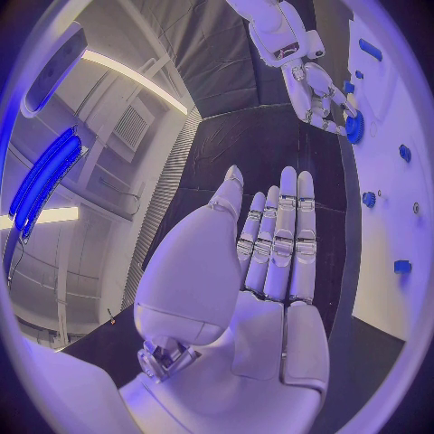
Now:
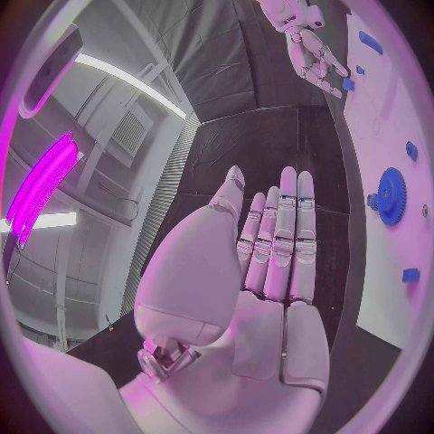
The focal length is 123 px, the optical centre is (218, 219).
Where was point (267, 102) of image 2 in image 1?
[269, 99]
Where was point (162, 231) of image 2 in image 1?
[163, 226]
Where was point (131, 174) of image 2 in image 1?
[132, 168]
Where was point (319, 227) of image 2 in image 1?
[318, 224]
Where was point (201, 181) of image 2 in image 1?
[202, 176]
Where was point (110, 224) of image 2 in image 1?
[111, 219]
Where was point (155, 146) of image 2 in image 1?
[157, 140]
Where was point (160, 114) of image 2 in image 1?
[161, 109]
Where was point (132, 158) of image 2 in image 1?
[133, 153]
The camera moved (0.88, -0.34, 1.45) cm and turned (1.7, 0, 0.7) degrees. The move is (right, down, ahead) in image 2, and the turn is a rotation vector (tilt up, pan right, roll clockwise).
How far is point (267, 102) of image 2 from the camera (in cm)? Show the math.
In image 1: (269, 99)
Lens distortion: too large to triangulate
Depth ≈ 102.5 cm
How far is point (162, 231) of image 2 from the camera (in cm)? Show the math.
In image 1: (163, 226)
Lens distortion: small
Corrected for the turn = (163, 226) rotated by (-1.7, 0, -0.7) degrees = (163, 230)
Disparity in x = 163 − 162 = 1 px, too small to triangulate
Depth ≈ 112.4 cm
